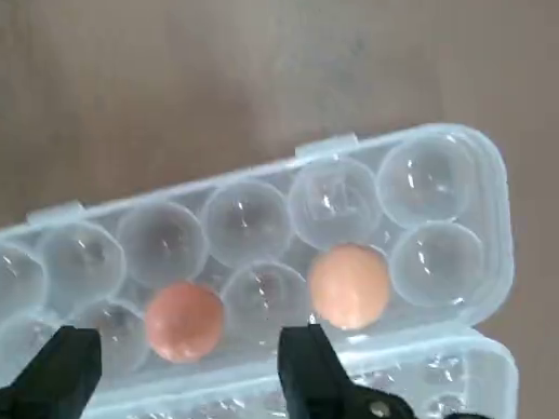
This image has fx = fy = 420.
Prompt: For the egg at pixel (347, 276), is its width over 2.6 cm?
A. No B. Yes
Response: B.

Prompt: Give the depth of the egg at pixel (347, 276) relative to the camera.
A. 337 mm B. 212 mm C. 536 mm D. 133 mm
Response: B.

